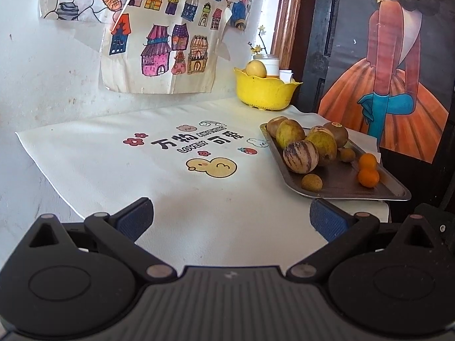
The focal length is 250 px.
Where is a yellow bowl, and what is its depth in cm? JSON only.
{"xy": [265, 93], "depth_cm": 68.1}
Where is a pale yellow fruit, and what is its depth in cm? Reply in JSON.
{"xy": [255, 68], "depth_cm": 65.0}
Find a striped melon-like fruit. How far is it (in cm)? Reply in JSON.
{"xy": [299, 155], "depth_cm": 32.2}
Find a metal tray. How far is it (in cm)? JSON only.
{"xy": [340, 183], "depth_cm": 32.9}
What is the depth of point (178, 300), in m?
0.05
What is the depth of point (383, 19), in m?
0.78
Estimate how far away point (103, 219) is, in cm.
8.7
